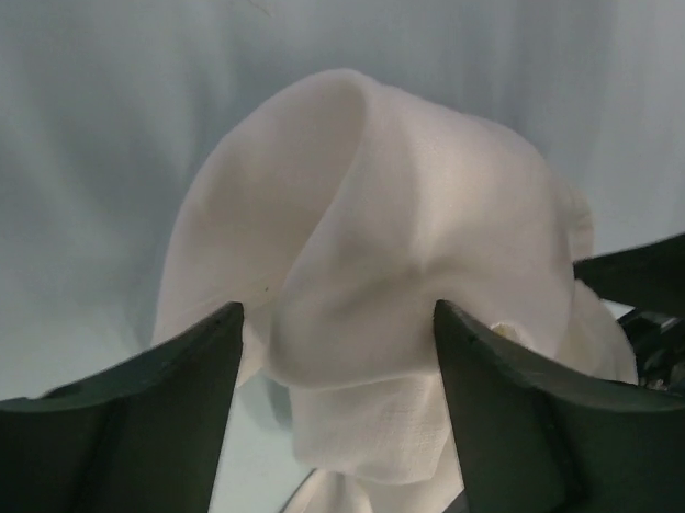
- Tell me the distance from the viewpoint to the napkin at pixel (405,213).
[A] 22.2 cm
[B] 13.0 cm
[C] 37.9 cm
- B
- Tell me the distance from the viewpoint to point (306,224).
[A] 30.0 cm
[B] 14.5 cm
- B
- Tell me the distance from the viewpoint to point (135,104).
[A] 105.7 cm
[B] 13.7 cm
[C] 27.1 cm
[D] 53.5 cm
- B
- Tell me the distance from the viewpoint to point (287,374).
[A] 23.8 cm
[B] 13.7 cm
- B
